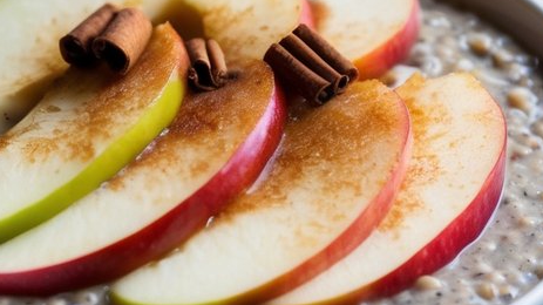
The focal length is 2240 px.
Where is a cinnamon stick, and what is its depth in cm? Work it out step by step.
Position in the image: (107, 39)
Endpoints: (60, 51), (151, 26)
Span in pixels = √((151 - 60)² + (51 - 26)²) = 94 px
Actual span ≈ 1.9 cm
Distance = focal length × actual span / span in pixels = 2240 × 1.9 / 94 = 45.3 cm
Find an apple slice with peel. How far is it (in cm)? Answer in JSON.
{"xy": [147, 194], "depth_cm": 42.7}
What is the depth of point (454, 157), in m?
0.439
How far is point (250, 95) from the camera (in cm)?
44.2
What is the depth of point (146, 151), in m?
0.441
